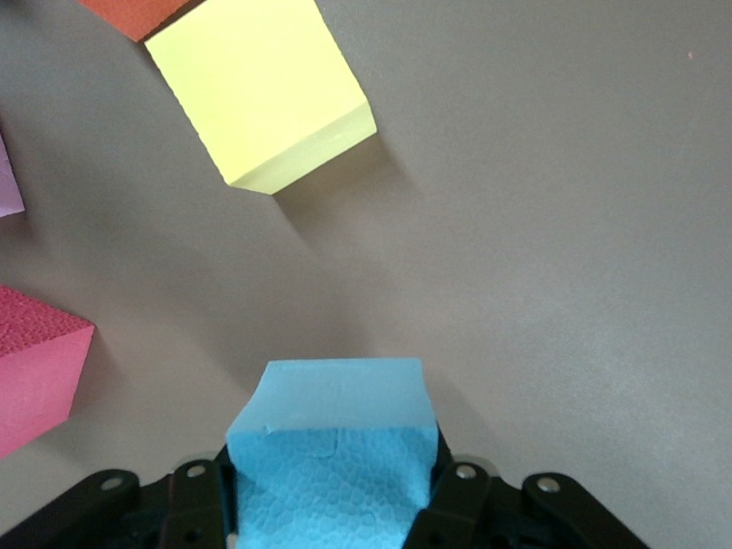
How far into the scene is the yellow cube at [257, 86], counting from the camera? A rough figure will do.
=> About 16 centimeters from the camera.
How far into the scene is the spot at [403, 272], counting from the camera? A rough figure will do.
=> It's about 23 centimeters away.
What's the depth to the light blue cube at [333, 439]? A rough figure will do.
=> That's 12 centimeters.
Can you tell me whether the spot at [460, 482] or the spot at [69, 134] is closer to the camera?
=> I'd say the spot at [460, 482].
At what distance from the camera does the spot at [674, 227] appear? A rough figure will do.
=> The depth is 21 centimeters.
